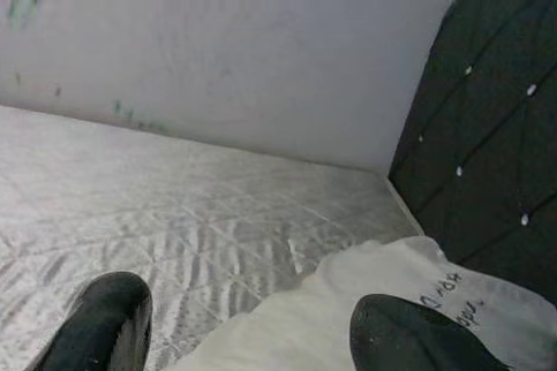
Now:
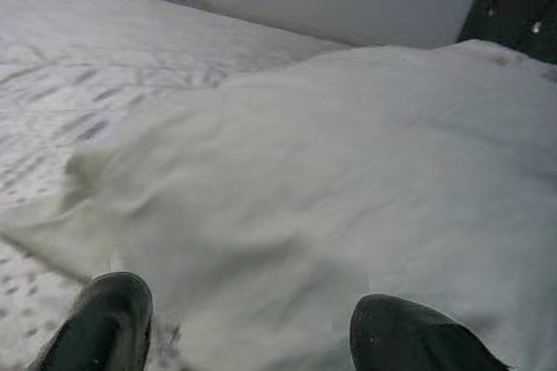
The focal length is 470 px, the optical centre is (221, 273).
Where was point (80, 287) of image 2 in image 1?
out of view
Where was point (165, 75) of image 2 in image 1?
[129, 249]
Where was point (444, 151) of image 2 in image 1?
out of view
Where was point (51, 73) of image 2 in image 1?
[21, 272]
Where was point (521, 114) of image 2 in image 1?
out of view
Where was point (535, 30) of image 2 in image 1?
[460, 177]
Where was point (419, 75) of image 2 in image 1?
out of view
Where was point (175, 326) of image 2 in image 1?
out of view
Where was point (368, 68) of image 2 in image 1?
out of view
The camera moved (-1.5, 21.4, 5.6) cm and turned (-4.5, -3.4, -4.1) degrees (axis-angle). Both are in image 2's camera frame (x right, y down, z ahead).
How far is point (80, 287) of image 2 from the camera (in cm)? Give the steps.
Same point in image 1: out of view, so can't triangulate
Estimated depth ≈ 33.9 cm
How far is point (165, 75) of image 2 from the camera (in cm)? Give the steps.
Same point in image 1: (129, 249)
Lens distortion: small
Corrected for the turn = (129, 249) rotated by (4.5, 3.4, 4.1) degrees = (160, 207)
Shift in y = 207 − 75 = 132 px
Pixels from centre = 207 − 273 = -66 px
Depth = (focal length × move down − pixels from centre × move ahead) ÷ shift = (470 × 21.4 − (-66) × 5.6) ÷ 132 = (10058 − (-369.6)) ÷ 132 = 10427.6 ÷ 132 = 79.0 cm
